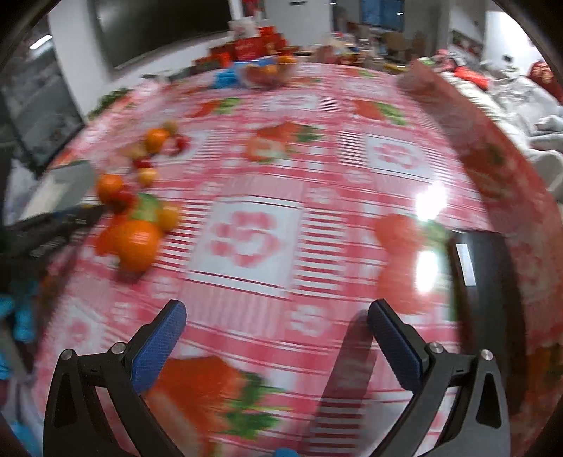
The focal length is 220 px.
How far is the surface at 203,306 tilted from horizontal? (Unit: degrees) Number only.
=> 0
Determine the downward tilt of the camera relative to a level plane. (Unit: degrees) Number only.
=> 54
